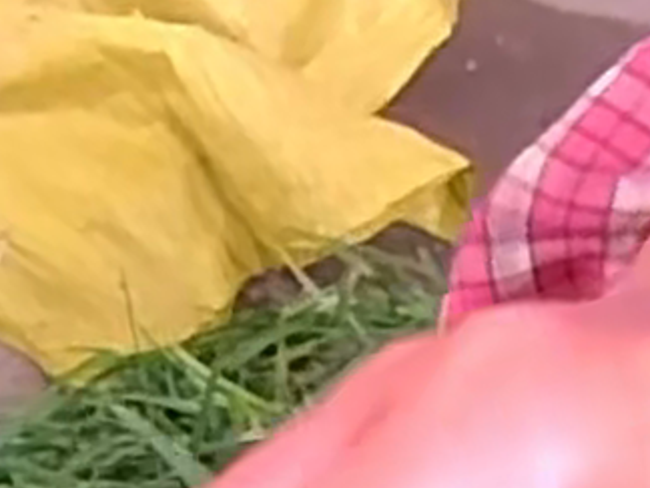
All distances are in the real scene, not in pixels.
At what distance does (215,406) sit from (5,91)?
1.070 ft

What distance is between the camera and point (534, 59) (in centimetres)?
156.9

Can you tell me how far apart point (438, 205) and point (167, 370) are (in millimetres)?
296

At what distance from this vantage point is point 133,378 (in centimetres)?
103.0

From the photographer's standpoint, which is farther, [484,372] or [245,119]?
[245,119]

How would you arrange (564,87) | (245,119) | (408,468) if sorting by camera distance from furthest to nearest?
(564,87) > (245,119) > (408,468)

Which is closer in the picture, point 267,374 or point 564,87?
point 267,374

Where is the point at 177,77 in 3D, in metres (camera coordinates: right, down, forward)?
(-0.105, -0.119, 1.148)

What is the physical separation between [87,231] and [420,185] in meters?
0.241

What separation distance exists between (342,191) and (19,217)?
9.03 inches

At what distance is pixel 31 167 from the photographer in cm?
114.8

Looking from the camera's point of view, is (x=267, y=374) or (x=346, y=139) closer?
(x=267, y=374)

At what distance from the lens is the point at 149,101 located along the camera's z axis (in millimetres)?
1157

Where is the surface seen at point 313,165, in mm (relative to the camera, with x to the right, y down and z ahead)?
(-8, -54, 1121)

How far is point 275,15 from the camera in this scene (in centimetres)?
131.0

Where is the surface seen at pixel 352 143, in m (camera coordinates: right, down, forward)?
(0.019, -0.072, 1.168)

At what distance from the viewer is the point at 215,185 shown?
115.6 centimetres

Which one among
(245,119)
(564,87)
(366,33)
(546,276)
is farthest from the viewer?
(564,87)

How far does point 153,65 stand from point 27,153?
0.364 feet

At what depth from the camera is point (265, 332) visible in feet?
3.359

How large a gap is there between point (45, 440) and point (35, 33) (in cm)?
33.7

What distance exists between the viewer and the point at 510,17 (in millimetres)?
1609

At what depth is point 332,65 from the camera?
1346 mm
